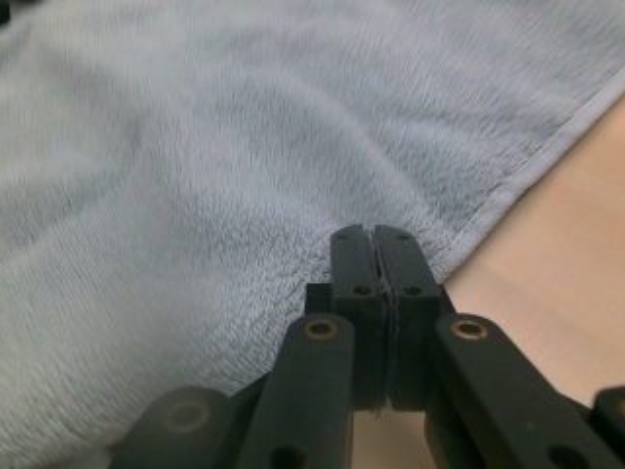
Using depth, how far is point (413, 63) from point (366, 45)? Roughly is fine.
25 millimetres
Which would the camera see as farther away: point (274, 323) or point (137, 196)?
Point (137, 196)
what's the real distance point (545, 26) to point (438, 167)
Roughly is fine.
87 millimetres
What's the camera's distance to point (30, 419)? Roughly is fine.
129 millimetres
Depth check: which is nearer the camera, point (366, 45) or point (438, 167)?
Point (438, 167)
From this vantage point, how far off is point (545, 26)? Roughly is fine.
178 millimetres
